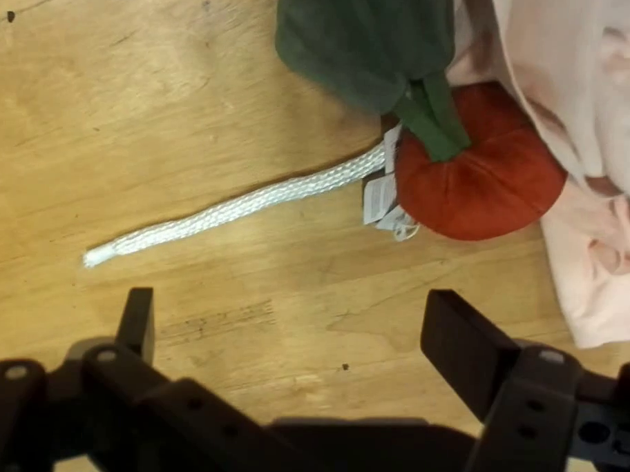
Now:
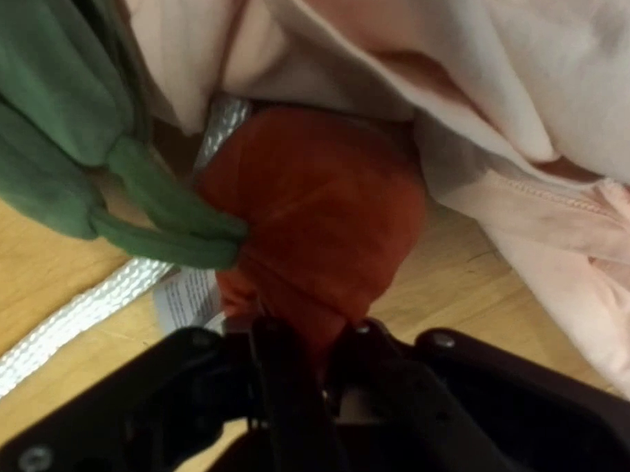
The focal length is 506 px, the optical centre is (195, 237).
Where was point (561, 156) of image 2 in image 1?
[604, 174]
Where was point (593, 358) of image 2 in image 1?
[564, 307]
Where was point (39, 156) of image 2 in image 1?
[336, 80]
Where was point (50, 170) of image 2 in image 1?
[339, 90]
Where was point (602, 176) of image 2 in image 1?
[620, 191]
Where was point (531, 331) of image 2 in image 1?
[534, 281]
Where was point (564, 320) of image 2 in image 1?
[558, 278]
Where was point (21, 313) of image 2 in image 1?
[235, 169]
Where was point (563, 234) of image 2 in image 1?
[581, 223]
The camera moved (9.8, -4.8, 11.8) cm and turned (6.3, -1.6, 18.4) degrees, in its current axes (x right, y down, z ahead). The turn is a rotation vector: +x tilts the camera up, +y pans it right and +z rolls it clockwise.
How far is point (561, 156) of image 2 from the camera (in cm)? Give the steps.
Match in image 1: (604, 174)
Lens distortion: small
Without the rotation = (604, 174) rotated by (-6.3, 1.6, -18.4) degrees = (586, 100)
Shift in y = 100 - 156 = -56 px
Pixels from centre = 100 - 237 = -137 px
Depth = (focal length * move down - pixels from centre * move ahead) / shift = (506 * (-4.8) - (-137) * 11.8) / (-56) = (-2428.8 - (-1616.6)) / (-56) = -812.2 / (-56) = 14.5 cm
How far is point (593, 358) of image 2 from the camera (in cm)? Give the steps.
Match in image 1: (564, 307)
Lens distortion: small
Without the rotation = (564, 307) rotated by (-6.3, 1.6, -18.4) degrees = (602, 239)
Shift in y = 239 - 358 = -119 px
Pixels from centre = 239 - 237 = 2 px
Depth = (focal length * move down - pixels from centre * move ahead) / shift = (506 * (-4.8) - 2 * 11.8) / (-119) = (-2428.8 - 23.6) / (-119) = -2452.4 / (-119) = 20.6 cm
